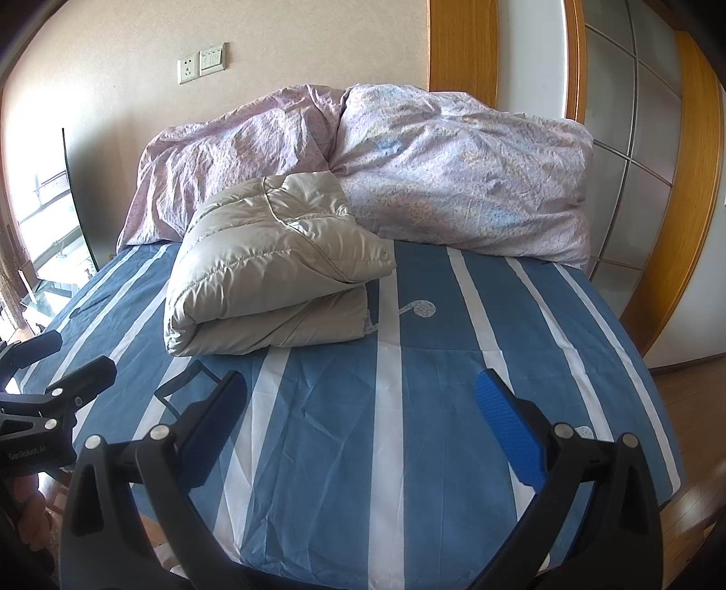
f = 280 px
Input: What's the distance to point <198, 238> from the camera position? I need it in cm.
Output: About 31.9 cm from the camera.
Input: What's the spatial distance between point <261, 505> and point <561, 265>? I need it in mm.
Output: Around 668 mm.
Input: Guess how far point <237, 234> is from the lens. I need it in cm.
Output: It's roughly 29.0 cm from the lens.
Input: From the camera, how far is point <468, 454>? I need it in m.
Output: Approximately 0.216 m.
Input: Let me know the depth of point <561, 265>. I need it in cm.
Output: It's about 50.2 cm away.
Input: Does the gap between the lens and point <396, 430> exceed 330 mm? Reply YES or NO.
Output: NO
